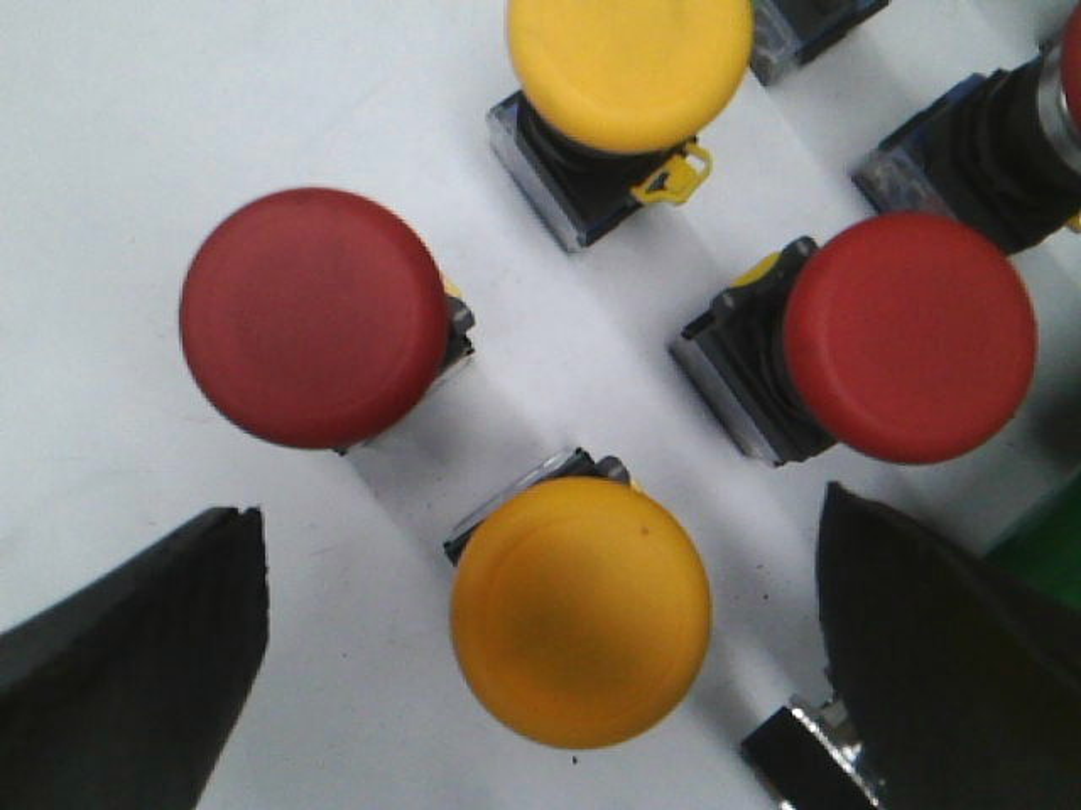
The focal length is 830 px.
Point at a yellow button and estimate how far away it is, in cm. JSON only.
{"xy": [580, 611], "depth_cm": 11.8}
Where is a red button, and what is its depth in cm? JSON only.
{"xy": [313, 307], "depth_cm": 11.9}
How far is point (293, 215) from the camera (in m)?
0.120
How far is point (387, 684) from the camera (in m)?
0.188
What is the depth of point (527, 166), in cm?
17.7
